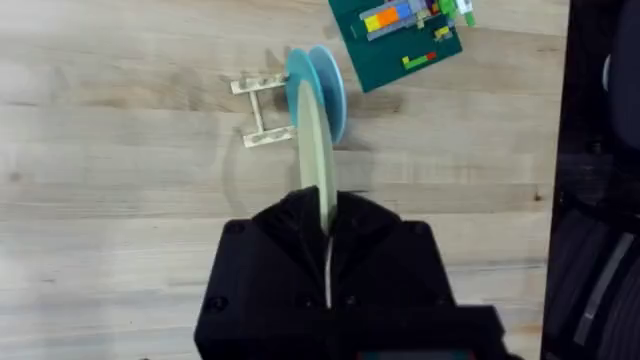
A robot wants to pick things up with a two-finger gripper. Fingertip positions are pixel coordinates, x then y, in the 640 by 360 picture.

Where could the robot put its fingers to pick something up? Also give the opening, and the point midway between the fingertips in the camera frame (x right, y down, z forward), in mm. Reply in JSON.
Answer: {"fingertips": [[412, 83], [422, 39]], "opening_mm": 63, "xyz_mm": [131, -159, 514]}

